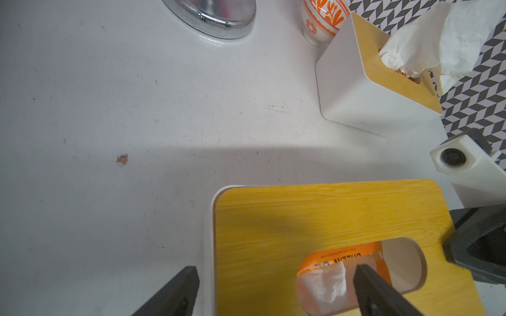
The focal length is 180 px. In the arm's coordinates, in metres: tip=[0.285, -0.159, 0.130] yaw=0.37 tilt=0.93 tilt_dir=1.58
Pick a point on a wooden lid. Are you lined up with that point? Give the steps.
Wooden lid: pixel (315, 219)
Where the gripper would land, going straight down: (257, 266)
Error right in the image ~ 0.044 m
Error up in the image ~ 0.029 m
Image right, in the arm's axes = (cos(yaw), sin(yaw)) = (cos(0.37), sin(0.37)) = (0.932, 0.362)
Image up, in the arm's axes = (-sin(yaw), cos(yaw)) = (-0.362, 0.932)
Move = error right * image right + error up * image up = 0.044 * (0.932, 0.362) + 0.029 * (-0.362, 0.932) = (0.031, 0.043) m
New position = tip + move = (0.285, -0.159) + (0.031, 0.043) = (0.316, -0.116) m
Length of the move = sqrt(0.031**2 + 0.043**2) = 0.053 m
Lined up (within 0.02 m)? 0.053 >= 0.02, so no
